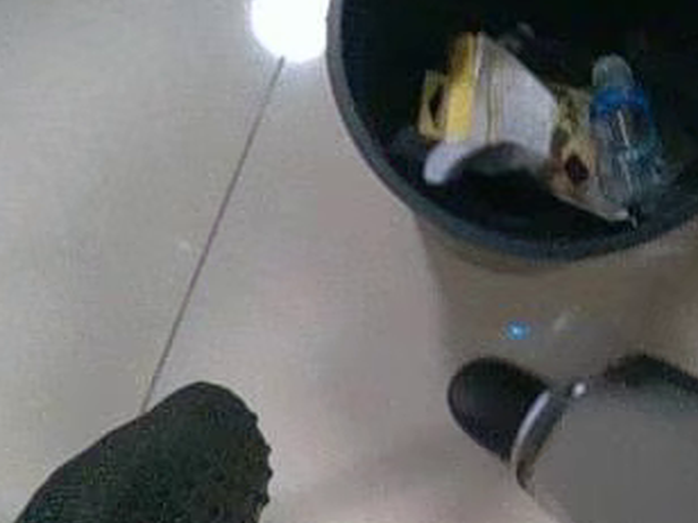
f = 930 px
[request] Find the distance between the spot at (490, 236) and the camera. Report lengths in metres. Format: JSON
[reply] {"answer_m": 0.464}
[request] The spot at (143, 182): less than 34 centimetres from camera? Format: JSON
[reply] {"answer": false}
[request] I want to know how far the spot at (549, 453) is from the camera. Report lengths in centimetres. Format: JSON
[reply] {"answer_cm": 35.3}
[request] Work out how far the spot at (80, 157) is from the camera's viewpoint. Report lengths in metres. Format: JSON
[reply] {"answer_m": 0.740}
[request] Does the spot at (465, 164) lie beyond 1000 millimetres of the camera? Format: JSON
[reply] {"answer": false}
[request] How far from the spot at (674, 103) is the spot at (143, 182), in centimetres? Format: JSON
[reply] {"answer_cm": 39.5}
